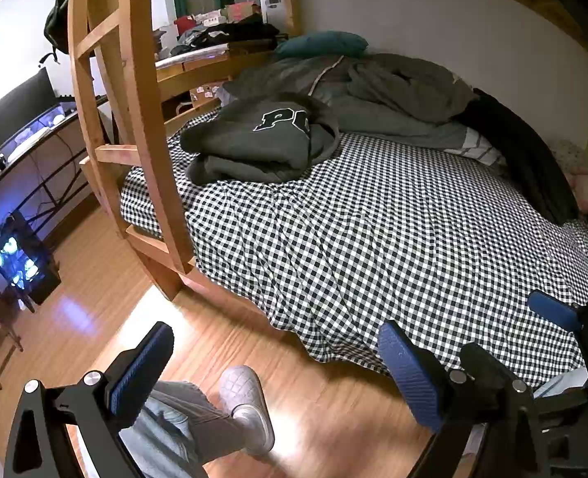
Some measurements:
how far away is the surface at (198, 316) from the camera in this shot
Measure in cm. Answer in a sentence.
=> Relative to the camera, the surface at (198, 316) sits at a depth of 89.3 cm.
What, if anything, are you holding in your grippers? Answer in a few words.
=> Nothing, they're empty.
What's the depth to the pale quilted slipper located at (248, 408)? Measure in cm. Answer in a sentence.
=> The distance between the camera and the pale quilted slipper located at (248, 408) comes out to 58.7 cm.
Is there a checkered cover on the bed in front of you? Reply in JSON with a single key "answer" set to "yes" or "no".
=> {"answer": "yes"}
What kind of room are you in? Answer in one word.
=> Bedroom
